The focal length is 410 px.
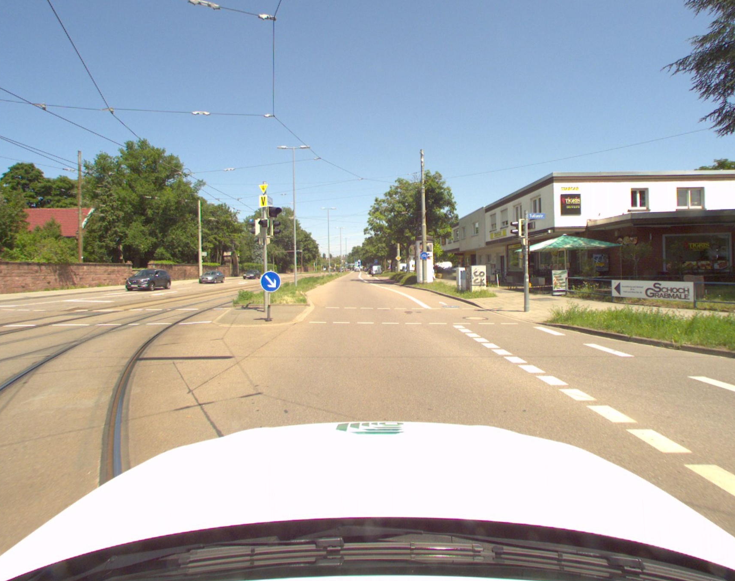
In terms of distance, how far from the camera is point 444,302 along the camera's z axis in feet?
62.8

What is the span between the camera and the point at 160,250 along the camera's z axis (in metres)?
58.6

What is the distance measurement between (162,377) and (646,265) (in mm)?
24361

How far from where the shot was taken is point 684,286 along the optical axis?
12.8 metres

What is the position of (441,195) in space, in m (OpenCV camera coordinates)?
(6.81, -8.63, 37.57)

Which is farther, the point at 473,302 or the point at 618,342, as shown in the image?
the point at 473,302

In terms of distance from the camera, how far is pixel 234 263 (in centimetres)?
7231

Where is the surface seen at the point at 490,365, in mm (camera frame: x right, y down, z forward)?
(2010, 1197, 6887)

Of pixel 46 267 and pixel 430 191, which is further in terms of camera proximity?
pixel 430 191

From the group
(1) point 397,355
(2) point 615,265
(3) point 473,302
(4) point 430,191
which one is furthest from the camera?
(4) point 430,191

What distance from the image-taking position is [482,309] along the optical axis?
52.5ft

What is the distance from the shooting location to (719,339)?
8.22 meters

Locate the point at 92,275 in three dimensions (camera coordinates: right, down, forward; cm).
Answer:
(-2197, -125, 3291)

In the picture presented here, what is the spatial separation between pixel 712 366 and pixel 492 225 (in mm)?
31970

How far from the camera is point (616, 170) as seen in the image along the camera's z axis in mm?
24810

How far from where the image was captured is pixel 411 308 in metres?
16.5

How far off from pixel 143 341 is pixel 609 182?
86.0 ft

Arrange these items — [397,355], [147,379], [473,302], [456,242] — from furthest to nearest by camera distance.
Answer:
[456,242], [473,302], [397,355], [147,379]

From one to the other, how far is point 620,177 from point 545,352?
22.2 metres

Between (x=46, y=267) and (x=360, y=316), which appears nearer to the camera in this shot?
(x=360, y=316)

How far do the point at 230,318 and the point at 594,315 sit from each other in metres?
10.5

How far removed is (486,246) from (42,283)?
35.9m

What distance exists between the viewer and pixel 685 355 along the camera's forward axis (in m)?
7.76
